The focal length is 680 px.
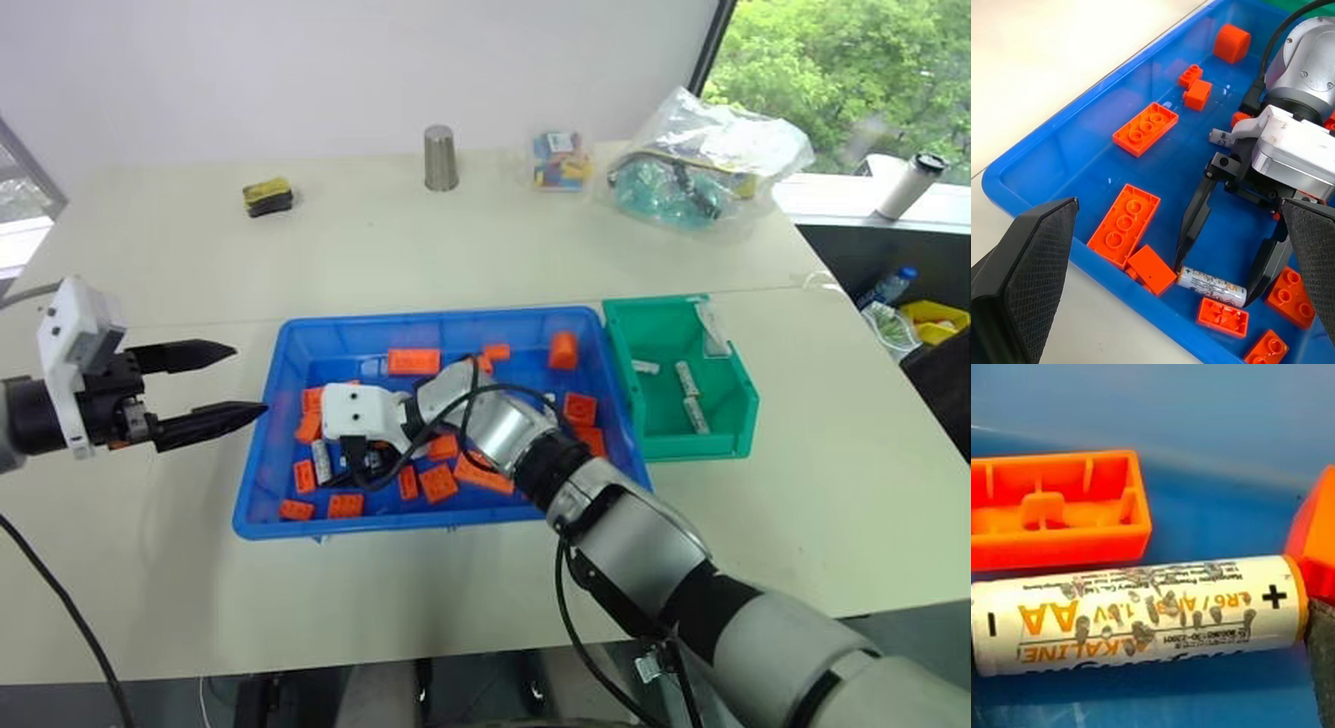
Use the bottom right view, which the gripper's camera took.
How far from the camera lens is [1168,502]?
0.137 meters

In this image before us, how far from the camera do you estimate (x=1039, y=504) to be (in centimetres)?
11.4

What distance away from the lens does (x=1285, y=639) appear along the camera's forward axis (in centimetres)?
11.1

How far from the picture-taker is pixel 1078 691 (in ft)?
0.367

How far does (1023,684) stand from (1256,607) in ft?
0.129

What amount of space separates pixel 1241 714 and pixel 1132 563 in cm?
3.3

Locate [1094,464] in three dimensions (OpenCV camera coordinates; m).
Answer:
(-0.010, -0.014, 0.119)

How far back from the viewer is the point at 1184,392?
0.438ft

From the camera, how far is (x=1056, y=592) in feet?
0.341

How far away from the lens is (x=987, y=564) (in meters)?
0.114

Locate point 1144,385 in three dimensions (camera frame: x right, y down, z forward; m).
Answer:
(-0.002, -0.031, 0.133)

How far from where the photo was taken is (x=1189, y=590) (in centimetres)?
10.8

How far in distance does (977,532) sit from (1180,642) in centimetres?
4.0

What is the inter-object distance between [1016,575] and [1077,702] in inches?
1.00

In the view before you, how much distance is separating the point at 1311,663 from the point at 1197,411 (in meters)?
0.054

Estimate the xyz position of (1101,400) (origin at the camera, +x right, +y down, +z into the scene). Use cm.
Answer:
(-1.0, -2.9, 13.7)

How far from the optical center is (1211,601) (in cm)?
10.8
